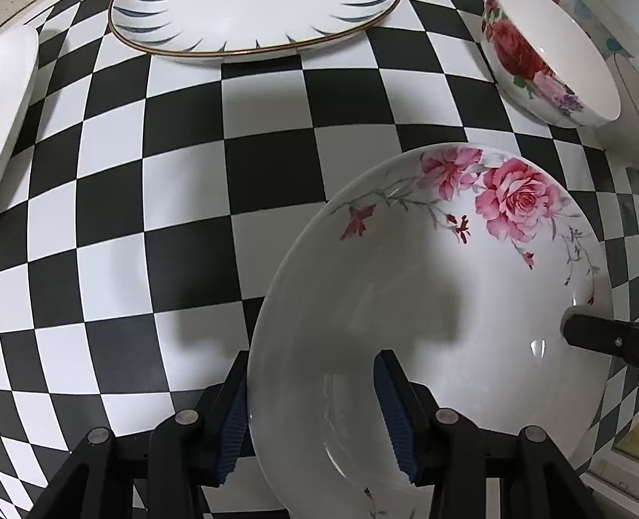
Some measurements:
The distance from the camera to pixel column 491, row 138 exceeds that to pixel column 286, row 49 by 1 inch.
Depth comparison of pixel column 380, row 263 and pixel column 428, row 24: the farther is pixel column 428, row 24.
The depth of pixel column 361, row 396 is 5 inches.
From the viewpoint of this photo, pixel column 97, row 80 is 5 inches away.
